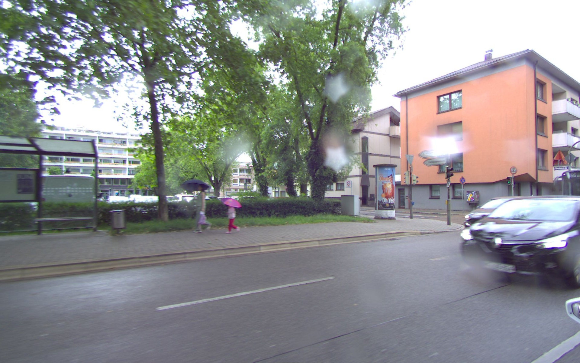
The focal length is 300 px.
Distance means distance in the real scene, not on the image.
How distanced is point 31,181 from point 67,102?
422cm

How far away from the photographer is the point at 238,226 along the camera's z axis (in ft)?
33.3

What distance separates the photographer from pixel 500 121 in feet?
79.7

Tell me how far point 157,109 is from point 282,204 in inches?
302

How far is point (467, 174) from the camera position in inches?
1038

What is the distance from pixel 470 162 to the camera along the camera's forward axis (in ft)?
85.8

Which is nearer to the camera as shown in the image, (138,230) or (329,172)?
(138,230)

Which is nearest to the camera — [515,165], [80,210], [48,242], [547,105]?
[48,242]

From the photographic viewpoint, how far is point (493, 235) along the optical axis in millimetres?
5645

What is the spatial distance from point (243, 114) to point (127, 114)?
17.6 ft

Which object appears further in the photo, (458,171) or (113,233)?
(458,171)

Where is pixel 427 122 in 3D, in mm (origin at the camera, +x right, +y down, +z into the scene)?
(13430, -5865, 29523)

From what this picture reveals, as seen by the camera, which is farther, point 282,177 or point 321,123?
point 282,177

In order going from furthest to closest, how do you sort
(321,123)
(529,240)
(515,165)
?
(515,165) → (321,123) → (529,240)

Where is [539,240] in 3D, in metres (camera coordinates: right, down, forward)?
(4.22, 0.93, 5.07)

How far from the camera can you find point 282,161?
21.2 m

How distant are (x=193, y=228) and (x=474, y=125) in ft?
84.4

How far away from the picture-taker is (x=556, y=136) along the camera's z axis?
84.3 ft

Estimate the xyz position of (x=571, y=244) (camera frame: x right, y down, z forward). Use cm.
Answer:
(468, 98, 498)

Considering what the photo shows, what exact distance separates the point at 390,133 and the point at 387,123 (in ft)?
5.07

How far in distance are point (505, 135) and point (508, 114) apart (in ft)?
5.21

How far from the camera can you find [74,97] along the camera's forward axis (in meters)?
7.18

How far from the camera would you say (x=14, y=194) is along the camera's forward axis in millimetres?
9257
